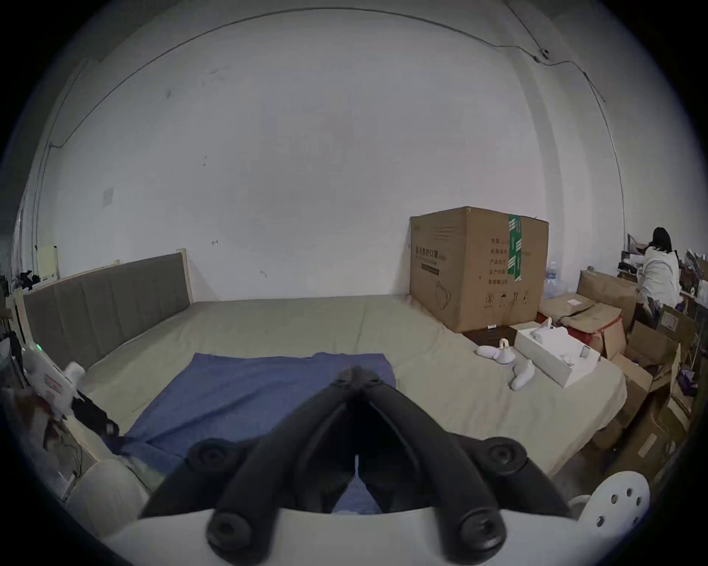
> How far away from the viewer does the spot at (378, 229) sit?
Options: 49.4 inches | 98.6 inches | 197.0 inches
49.4 inches
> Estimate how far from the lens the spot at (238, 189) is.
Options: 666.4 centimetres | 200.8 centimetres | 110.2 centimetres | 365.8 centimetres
110.2 centimetres
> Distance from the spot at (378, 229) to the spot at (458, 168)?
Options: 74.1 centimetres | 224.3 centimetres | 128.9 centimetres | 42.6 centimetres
74.1 centimetres
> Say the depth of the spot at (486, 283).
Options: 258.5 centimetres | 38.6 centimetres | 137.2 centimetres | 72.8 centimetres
72.8 centimetres
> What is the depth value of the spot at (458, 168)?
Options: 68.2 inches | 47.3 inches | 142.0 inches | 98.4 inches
47.3 inches
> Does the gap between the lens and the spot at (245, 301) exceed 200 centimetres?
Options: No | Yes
No
